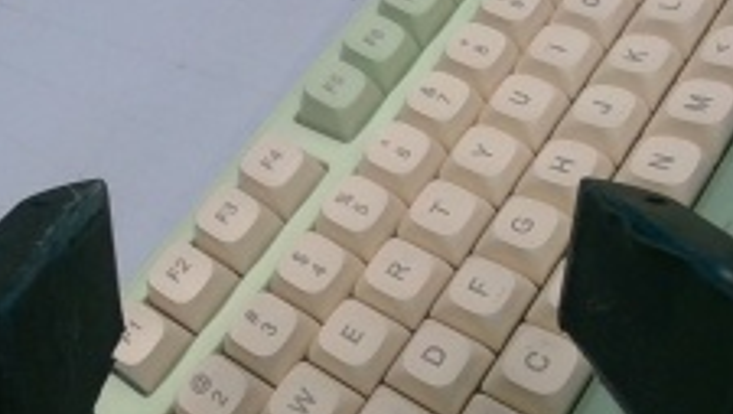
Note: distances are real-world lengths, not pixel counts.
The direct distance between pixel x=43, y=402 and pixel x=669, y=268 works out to 75 millimeters.
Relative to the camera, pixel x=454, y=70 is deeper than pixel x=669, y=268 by 110 millimeters.
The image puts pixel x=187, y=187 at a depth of 244 millimeters.
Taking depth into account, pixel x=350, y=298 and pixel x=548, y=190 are 53 millimeters apart.
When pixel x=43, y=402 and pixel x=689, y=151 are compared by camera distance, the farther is pixel x=689, y=151.
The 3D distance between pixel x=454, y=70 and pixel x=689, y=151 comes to 62 millimeters.
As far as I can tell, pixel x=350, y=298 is 169 millimeters from the camera.
